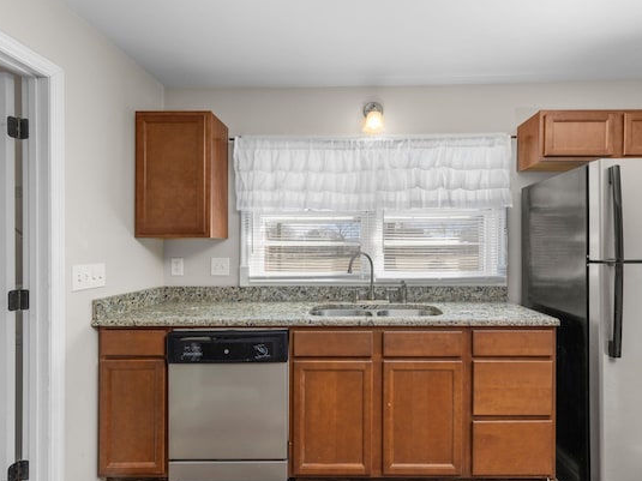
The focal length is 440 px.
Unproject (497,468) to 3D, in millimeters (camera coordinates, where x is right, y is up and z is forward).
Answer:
(909, -1173, 2205)

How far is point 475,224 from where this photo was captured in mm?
2965

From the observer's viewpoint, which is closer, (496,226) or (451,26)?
(451,26)

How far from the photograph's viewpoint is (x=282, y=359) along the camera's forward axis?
222cm

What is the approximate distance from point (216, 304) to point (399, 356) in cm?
132

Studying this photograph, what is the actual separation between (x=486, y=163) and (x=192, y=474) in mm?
2536

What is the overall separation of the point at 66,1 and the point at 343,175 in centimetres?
174

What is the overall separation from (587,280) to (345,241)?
1490 millimetres

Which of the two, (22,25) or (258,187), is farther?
(258,187)

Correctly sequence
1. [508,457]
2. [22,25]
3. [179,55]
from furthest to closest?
[179,55] > [508,457] > [22,25]

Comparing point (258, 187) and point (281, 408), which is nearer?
point (281, 408)

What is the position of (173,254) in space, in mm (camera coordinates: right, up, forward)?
(-1016, -100, 3058)

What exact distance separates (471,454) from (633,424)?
0.77 m

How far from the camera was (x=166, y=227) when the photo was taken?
2643 mm

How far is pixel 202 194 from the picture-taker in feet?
8.59

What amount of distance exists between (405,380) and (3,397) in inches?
72.1

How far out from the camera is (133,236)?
2.67m

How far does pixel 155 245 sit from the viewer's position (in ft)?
9.67

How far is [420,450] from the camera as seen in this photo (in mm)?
2233

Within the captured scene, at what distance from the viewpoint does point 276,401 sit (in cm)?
223

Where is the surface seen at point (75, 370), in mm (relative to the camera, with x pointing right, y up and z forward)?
(-1160, -613, 2105)

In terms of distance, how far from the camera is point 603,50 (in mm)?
2448

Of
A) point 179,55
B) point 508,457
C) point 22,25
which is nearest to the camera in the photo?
point 22,25
